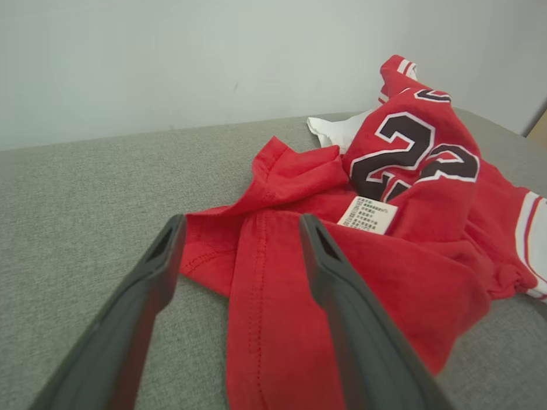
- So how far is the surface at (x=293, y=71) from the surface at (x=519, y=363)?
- My estimate is 49 cm.
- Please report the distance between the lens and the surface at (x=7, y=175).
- Roughly 20 cm from the viewpoint.
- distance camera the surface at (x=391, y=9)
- 54 cm, roughly.
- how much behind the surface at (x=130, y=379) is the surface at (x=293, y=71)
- That's about 46 cm.
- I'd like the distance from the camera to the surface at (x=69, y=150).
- Estimated at 25 cm.
